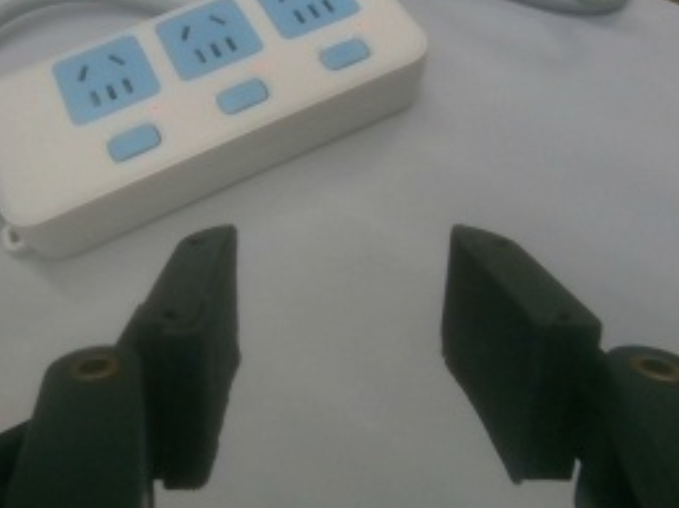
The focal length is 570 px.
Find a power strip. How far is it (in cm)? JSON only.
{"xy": [165, 110], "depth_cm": 20.6}
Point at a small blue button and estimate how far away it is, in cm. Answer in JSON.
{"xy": [139, 139], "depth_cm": 20.1}
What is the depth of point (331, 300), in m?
0.202
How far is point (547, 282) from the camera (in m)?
0.081
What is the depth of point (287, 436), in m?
0.182
